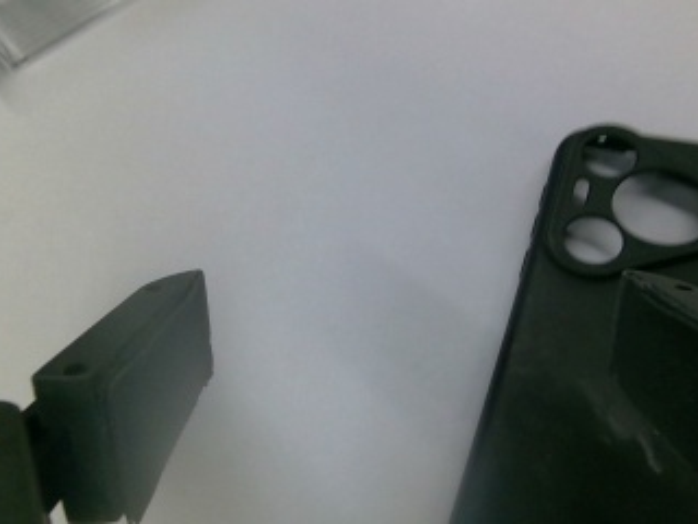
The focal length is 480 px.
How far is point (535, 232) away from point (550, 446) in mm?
70

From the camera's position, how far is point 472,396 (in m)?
0.145

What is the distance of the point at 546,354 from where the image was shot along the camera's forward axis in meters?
0.136

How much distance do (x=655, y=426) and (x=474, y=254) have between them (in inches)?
3.67

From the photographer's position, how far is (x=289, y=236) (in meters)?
0.192

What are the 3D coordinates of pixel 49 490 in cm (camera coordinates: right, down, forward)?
(-4.1, 3.1, 6.6)

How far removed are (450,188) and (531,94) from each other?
5.9 centimetres

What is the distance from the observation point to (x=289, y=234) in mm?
193

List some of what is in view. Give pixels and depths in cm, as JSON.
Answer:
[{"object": "case", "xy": [550, 361], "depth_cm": 13.5}]

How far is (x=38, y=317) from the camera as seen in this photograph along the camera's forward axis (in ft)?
0.666

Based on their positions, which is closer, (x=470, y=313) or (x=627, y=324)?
(x=627, y=324)

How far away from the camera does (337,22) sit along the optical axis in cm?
25.7

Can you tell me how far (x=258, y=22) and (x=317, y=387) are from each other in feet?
0.716

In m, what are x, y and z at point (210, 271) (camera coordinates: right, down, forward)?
(-0.055, 0.004, 0.193)

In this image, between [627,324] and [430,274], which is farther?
[430,274]

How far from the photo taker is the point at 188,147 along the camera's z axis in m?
0.234

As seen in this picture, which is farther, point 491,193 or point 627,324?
point 491,193

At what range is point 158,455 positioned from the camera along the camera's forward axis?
0.077 metres
